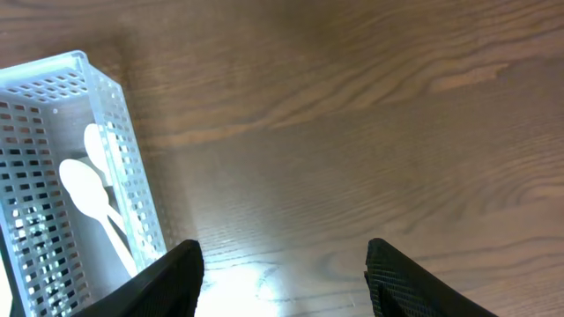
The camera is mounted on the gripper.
[request] Straight-line distance, gripper fingertips to the white spoon located at (81, 180)? Report lengths in inches.
[reply] 14.0in
[request] Is the white basket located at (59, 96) left or right of the gripper, and by how much? Report lengths in inches.
[reply] 11.0in left
